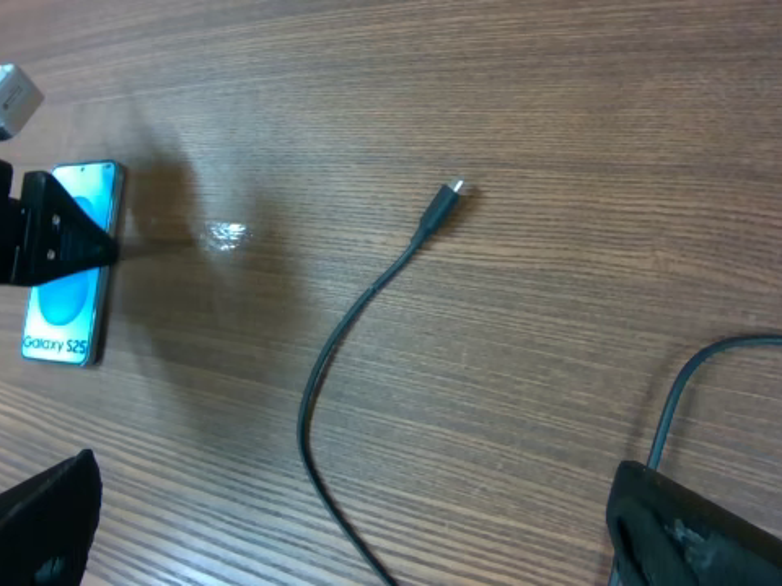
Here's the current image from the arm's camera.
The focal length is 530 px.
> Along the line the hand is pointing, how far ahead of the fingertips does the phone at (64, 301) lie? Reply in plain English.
The phone at (64, 301) lies ahead of the gripper tips, along the gripper axis, by 0.253 m.
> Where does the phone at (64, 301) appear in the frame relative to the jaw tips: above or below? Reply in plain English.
The phone at (64, 301) appears above the jaw tips in the frame.
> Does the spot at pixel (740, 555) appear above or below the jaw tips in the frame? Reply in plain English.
The spot at pixel (740, 555) appears below the jaw tips in the frame.
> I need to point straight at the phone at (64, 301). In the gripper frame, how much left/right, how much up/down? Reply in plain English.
Aligning the claw with the phone at (64, 301) in gripper coordinates takes 0.202 m to the left and 0.086 m down.
